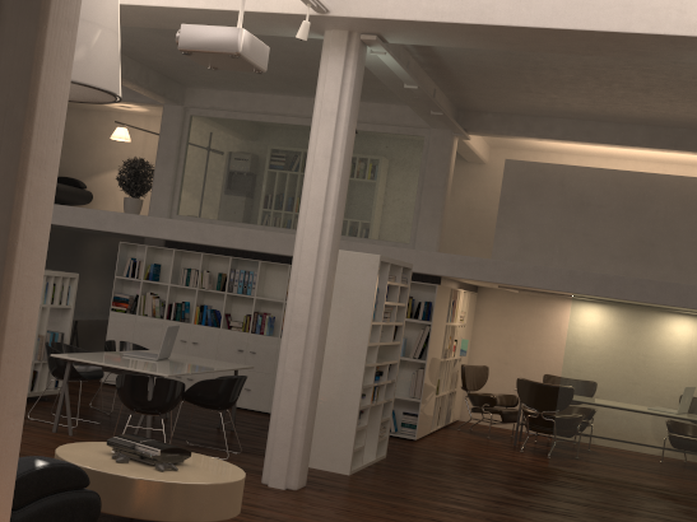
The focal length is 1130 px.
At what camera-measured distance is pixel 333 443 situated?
45.3 ft

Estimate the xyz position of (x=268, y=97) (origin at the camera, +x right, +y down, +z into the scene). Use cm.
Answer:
(-137, -279, 1925)

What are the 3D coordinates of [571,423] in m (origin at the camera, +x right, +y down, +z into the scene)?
(3.32, 2.43, 17.24)

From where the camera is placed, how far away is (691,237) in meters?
18.0

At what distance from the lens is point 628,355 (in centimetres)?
1710

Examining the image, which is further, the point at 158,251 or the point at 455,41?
the point at 158,251

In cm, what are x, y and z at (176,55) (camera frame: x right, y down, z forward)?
(-256, -306, 1672)

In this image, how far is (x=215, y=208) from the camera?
19.6 metres

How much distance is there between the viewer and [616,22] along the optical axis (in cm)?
1089

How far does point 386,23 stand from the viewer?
11.7m

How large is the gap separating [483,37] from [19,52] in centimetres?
663

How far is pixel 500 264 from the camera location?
56.5 ft

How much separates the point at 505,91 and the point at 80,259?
1158cm

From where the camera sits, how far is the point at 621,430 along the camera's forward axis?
17.1 metres

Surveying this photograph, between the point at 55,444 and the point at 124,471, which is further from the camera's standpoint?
the point at 55,444

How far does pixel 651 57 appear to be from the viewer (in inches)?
466

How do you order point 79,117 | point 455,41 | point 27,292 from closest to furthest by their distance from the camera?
point 27,292 < point 455,41 < point 79,117

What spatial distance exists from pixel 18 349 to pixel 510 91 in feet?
36.9

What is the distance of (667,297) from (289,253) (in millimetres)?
5688

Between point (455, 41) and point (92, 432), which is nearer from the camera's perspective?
point (455, 41)

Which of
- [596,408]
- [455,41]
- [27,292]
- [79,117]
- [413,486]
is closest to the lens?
[27,292]

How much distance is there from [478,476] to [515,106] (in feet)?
18.8

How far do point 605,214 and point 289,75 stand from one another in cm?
547
